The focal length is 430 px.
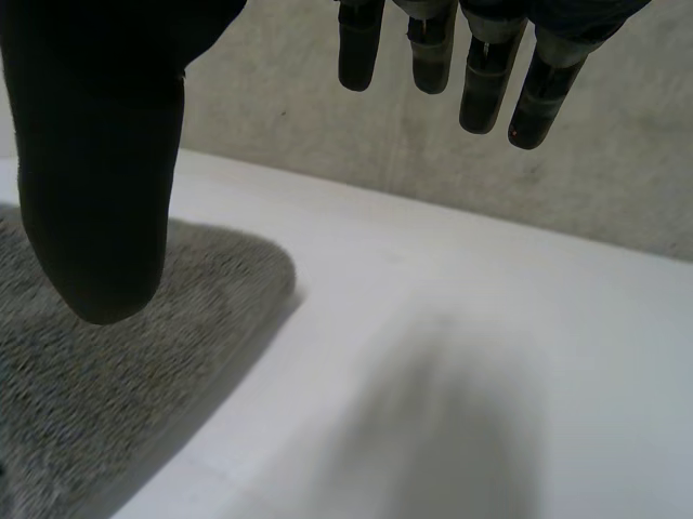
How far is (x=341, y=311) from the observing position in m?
0.325

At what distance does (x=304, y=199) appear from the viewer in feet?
2.007

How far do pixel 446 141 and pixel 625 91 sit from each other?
22.4 centimetres

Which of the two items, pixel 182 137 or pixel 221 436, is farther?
pixel 182 137

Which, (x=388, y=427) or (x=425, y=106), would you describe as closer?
(x=388, y=427)

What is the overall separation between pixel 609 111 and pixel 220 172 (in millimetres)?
579

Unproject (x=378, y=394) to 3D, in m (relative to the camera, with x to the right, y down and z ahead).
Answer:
(0.021, 0.080, 0.247)

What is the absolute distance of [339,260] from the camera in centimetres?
41.5

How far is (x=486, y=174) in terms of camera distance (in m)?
0.616

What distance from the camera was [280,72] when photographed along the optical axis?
723 millimetres

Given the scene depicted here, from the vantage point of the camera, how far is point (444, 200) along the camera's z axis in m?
0.657

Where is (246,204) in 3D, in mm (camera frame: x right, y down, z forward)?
(-127, -67, 563)

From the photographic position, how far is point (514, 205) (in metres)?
0.612

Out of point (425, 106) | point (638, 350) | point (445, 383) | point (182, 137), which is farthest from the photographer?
point (182, 137)

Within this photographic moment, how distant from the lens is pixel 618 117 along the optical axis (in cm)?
52.1

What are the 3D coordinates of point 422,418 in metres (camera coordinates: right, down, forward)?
(0.044, 0.090, 0.234)

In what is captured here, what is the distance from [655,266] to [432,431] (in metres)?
0.437

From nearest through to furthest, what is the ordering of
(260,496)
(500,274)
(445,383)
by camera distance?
(260,496)
(445,383)
(500,274)

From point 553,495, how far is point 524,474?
0.048 feet

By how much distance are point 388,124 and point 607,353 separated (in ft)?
1.513

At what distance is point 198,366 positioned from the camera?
0.245 m

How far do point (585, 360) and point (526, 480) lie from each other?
0.133m
